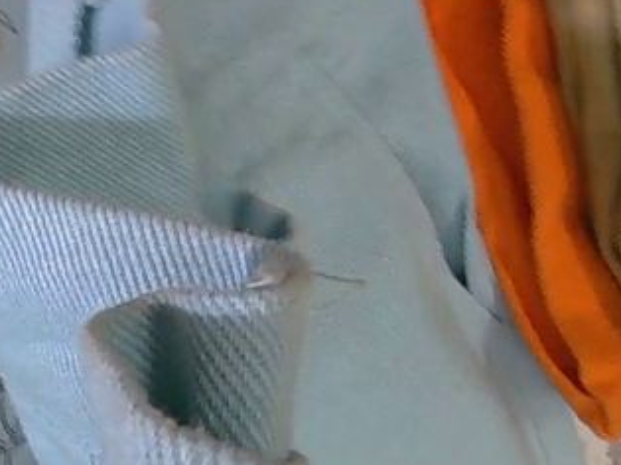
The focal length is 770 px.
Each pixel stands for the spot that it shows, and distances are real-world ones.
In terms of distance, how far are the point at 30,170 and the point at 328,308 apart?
11.2 cm

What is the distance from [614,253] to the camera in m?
0.292

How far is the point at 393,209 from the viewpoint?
254 mm

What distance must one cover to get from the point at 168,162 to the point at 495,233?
0.167 m

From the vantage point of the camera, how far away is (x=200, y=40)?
215mm

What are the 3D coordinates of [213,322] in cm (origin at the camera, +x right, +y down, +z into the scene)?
(-0.9, 0.9, 7.3)

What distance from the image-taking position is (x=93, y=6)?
158mm

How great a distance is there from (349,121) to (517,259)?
0.303ft

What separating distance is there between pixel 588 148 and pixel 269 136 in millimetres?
126

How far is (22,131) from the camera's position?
142 mm

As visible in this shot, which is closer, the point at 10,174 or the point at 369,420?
the point at 10,174

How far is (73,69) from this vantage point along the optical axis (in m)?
0.146

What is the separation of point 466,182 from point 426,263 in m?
0.034

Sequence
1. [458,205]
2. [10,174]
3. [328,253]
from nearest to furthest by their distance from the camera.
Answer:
[10,174]
[328,253]
[458,205]

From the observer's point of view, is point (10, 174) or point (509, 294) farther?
point (509, 294)

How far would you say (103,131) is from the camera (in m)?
0.151

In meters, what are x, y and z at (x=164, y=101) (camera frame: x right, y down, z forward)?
(-0.030, -0.027, 0.157)

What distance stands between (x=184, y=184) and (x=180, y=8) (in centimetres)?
6.9

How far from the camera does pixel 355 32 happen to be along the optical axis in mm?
251

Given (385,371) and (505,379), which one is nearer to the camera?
(385,371)

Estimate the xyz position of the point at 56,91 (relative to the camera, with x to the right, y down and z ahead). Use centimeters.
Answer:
(-4.8, -2.7, 14.5)

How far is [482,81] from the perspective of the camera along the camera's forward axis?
0.953 ft

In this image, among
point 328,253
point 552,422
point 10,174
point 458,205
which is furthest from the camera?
point 552,422
